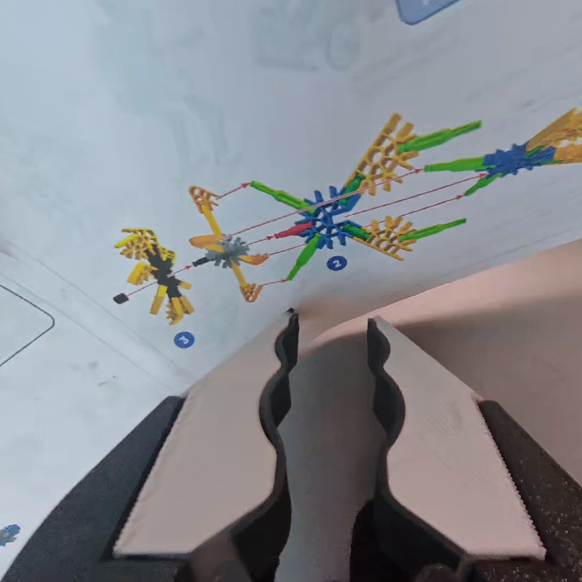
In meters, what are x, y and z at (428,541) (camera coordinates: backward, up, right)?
(-0.057, -0.042, 0.023)

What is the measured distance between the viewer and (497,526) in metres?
0.057

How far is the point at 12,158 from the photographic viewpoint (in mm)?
105

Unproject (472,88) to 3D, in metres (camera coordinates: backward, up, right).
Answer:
(-0.114, 0.053, 0.051)

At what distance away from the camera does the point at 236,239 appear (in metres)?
0.132

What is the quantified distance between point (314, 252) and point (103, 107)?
66 mm

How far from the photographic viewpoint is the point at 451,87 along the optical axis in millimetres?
115

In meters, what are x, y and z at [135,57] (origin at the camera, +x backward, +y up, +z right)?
(-0.102, 0.048, -0.032)

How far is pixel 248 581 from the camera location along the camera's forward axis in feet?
0.173

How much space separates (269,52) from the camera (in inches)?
4.36

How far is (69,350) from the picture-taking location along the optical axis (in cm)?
13.2

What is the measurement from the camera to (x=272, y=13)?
10.7cm

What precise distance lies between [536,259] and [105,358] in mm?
168

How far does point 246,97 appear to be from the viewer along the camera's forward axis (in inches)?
4.53
